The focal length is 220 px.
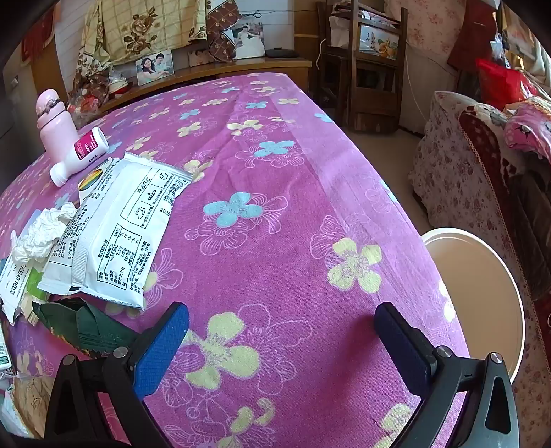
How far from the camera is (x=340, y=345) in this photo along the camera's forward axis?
0.096 meters

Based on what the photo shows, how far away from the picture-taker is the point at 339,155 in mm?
208

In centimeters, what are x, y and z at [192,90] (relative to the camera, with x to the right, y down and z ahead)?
(-20.6, -33.9, 44.8)

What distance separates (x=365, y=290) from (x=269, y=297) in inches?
2.19

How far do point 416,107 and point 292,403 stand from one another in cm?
158.9

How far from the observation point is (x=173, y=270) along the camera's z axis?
12.8 cm

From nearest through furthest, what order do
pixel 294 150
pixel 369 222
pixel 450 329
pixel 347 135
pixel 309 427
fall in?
pixel 309 427 < pixel 450 329 < pixel 369 222 < pixel 294 150 < pixel 347 135

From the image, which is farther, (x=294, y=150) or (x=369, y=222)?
(x=294, y=150)

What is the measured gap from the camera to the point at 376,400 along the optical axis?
7.4 cm

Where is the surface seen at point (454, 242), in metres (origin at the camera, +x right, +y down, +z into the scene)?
(0.272, 0.022, 0.251)

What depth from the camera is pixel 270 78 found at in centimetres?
46.4

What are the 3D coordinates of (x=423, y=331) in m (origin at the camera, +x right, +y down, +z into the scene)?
(0.087, 0.061, 0.095)

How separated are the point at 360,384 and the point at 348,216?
0.112 meters

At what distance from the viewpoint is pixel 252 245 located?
0.456ft

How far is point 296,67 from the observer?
1.042 meters

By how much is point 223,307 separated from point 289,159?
0.147 m

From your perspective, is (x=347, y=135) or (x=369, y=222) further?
(x=347, y=135)

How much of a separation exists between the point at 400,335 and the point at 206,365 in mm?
94

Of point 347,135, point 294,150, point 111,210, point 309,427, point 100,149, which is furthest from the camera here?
point 347,135

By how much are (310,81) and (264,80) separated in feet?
3.825

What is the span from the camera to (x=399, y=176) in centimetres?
91.0

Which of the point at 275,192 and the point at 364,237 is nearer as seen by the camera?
the point at 364,237

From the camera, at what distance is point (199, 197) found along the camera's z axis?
0.563ft
